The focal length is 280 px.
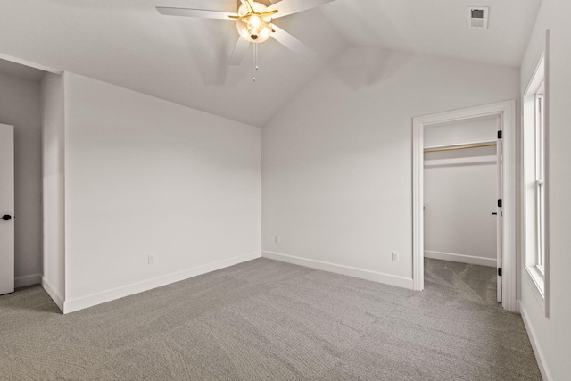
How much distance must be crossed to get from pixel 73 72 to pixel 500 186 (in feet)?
15.4

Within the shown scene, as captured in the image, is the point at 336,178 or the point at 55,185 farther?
the point at 336,178

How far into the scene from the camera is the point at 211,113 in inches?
170

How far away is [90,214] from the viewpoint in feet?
9.95

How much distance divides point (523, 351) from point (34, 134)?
5849mm

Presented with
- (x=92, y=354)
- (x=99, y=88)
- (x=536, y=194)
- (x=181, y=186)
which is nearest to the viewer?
(x=92, y=354)

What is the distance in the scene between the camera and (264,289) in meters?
3.48

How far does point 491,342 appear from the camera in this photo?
225 cm

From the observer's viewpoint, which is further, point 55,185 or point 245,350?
point 55,185

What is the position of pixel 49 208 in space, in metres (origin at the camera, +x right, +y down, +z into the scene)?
(-2.91, 0.22, 3.40)

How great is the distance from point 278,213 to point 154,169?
2.18m

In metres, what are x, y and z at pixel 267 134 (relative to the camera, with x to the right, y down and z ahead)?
(-0.34, -1.05, 5.14)

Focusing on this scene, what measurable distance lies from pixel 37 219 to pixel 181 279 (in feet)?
7.02

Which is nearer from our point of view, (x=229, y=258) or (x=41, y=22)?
(x=41, y=22)

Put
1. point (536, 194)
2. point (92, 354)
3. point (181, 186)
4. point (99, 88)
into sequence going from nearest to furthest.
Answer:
point (92, 354), point (536, 194), point (99, 88), point (181, 186)

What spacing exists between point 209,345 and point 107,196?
2073mm

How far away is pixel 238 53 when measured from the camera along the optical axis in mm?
2684

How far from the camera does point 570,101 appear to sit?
1.34 m

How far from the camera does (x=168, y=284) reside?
3703 mm

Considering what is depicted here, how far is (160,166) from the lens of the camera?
3.68 m

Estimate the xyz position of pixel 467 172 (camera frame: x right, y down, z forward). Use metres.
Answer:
(3.16, -0.31, 4.80)

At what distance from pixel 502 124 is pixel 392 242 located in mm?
1798

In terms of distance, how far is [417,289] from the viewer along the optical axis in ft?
11.2
